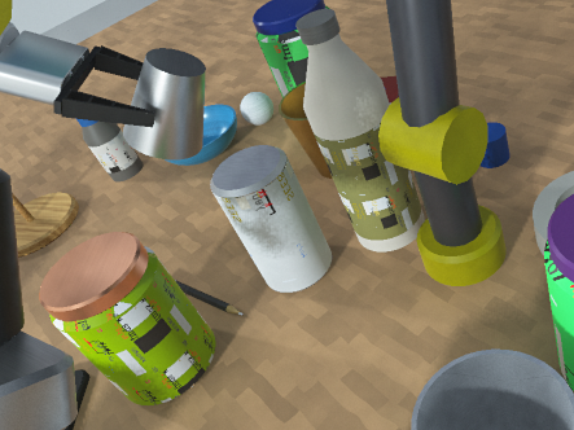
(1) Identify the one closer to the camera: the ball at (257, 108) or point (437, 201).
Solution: Comparing how far the ball at (257, 108) and point (437, 201) are from the camera, the nearer is point (437, 201).
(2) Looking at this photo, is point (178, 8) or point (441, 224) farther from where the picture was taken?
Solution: Comparing point (178, 8) with point (441, 224), the object at greater depth is point (178, 8).
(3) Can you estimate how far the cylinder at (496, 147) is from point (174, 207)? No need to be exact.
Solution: A string stretched from point (174, 207) to the cylinder at (496, 147) would measure 379 millimetres.
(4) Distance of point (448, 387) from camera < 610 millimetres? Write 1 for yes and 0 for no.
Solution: 1
